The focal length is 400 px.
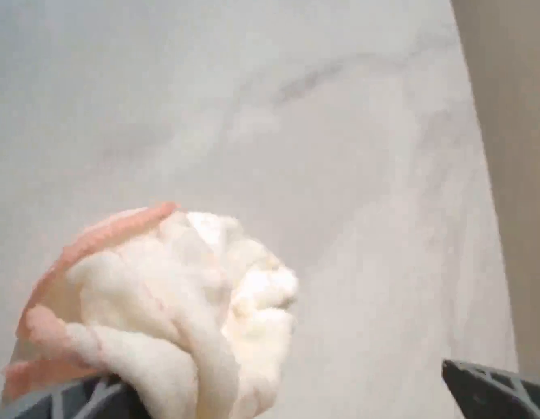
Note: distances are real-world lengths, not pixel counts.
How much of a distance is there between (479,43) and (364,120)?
28.86 inches

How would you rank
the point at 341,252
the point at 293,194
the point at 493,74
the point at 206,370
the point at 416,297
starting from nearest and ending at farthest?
the point at 206,370 → the point at 293,194 → the point at 341,252 → the point at 416,297 → the point at 493,74

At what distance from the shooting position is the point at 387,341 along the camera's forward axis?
365 mm

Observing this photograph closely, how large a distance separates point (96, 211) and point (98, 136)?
4.1cm

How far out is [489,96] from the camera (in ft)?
3.00

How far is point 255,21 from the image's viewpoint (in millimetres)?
333

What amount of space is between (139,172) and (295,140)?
14.5 cm

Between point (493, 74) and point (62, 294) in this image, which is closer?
point (62, 294)

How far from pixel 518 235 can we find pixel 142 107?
35.78 inches

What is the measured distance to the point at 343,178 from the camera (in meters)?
0.37

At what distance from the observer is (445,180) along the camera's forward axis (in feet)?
1.85

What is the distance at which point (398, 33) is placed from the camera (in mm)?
563

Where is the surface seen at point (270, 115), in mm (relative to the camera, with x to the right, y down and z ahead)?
(-1, -75, 318)

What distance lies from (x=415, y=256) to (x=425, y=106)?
25.2 centimetres

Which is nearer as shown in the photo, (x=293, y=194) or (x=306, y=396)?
(x=306, y=396)

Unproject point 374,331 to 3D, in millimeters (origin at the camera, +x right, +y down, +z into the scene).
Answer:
(95, 112, 351)

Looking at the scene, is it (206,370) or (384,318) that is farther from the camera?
(384,318)

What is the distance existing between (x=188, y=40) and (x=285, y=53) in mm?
104

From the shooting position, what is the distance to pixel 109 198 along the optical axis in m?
0.21

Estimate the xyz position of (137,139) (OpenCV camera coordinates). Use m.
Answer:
(-0.076, -0.040, 0.232)

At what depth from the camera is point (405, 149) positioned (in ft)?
1.59

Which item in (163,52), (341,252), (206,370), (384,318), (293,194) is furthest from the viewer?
(384,318)

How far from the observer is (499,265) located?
0.69 metres
